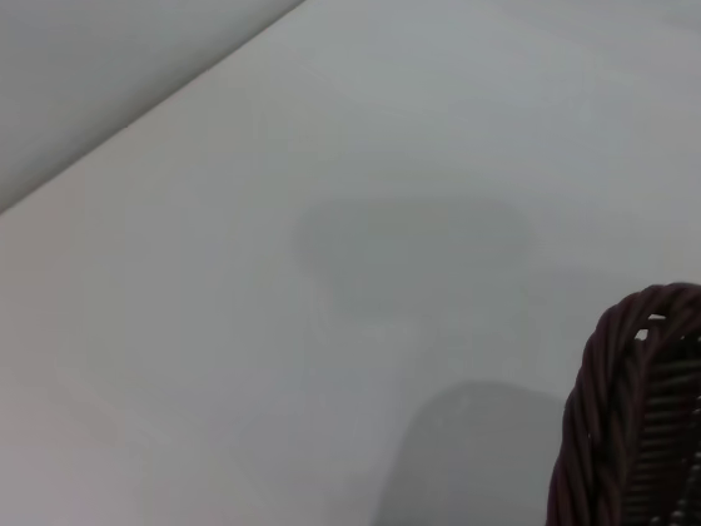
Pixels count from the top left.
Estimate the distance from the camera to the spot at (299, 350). The spot at (299, 350) sits about 30.9 centimeters away.
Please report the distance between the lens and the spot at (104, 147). The camera is 35.8 centimeters from the spot at (104, 147).
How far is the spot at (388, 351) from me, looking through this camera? 30.9 centimeters.
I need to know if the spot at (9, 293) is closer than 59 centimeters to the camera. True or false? true
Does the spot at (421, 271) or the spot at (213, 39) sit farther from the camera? It would be the spot at (213, 39).
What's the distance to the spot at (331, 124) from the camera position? The camera is 38.0 centimeters from the spot at (331, 124).
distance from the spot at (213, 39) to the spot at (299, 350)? Estimated: 18.1 centimeters.
